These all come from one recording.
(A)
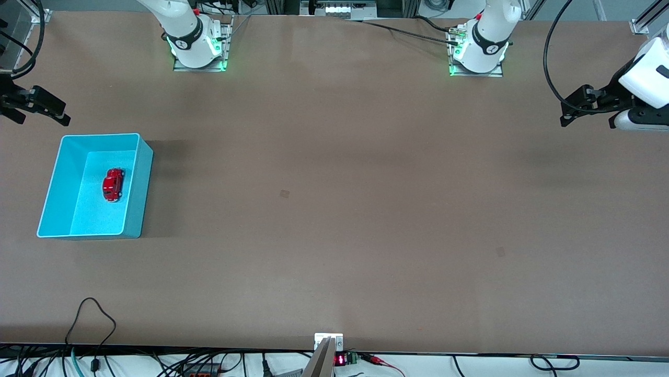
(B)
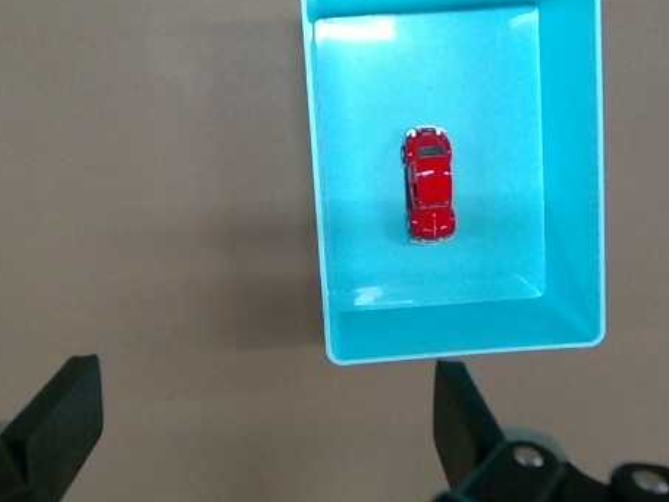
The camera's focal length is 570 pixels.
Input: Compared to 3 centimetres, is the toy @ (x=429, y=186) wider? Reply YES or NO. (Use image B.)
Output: YES
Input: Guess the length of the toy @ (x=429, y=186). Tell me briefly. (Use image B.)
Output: Taking its longest dimension, the toy @ (x=429, y=186) measures about 10.9 centimetres.
